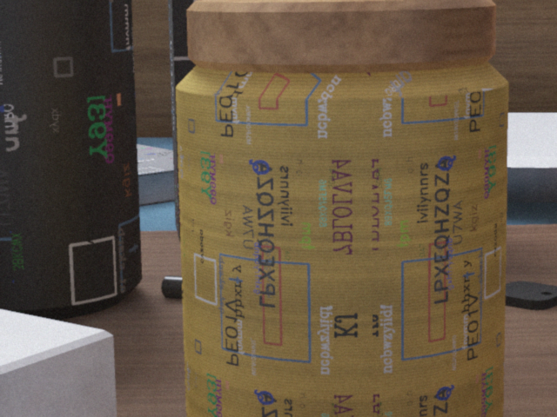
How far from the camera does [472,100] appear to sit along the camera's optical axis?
0.895ft

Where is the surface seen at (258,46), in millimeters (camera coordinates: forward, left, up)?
(269, 4, 35)

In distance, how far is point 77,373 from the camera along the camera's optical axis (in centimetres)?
25.6

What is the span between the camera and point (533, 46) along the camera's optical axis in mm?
868

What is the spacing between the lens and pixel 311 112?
10.37 inches

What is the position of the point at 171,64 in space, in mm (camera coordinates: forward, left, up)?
(546, 46, 62)

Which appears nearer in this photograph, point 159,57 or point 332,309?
point 332,309

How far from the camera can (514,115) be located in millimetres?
805

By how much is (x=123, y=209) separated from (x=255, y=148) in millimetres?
167

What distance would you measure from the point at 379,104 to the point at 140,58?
0.660 meters

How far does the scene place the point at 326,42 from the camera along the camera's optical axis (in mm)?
263

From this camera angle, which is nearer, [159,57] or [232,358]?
[232,358]

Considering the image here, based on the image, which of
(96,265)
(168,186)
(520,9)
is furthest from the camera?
(520,9)

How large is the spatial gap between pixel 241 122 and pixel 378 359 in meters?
0.059

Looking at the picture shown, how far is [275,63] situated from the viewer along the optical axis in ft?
0.877

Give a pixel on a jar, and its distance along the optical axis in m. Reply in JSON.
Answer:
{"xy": [343, 208], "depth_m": 0.266}

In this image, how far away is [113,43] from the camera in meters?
0.417

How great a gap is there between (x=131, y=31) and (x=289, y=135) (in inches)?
7.17
